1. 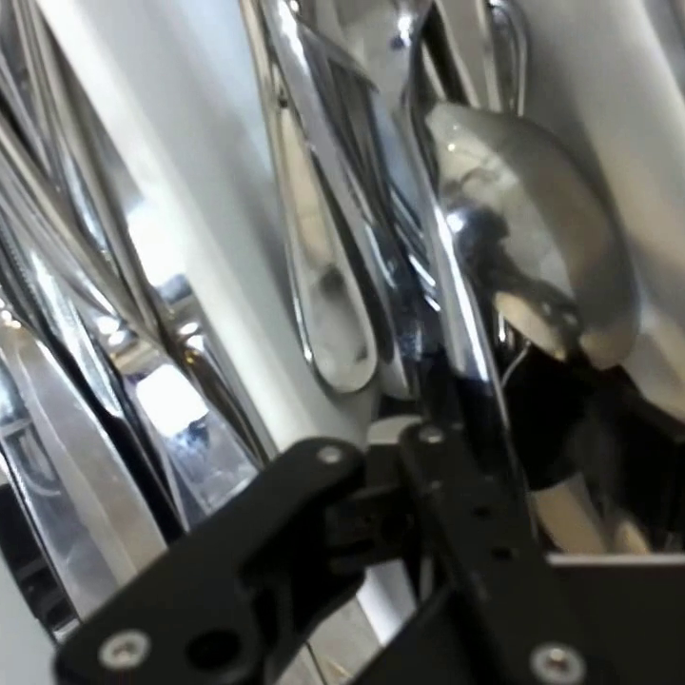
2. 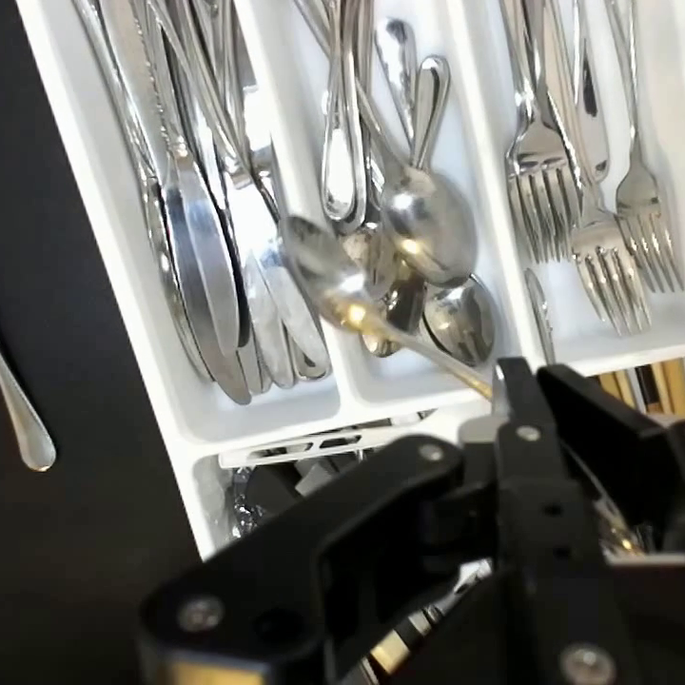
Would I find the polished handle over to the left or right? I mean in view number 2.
left

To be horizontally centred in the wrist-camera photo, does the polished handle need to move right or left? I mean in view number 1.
left

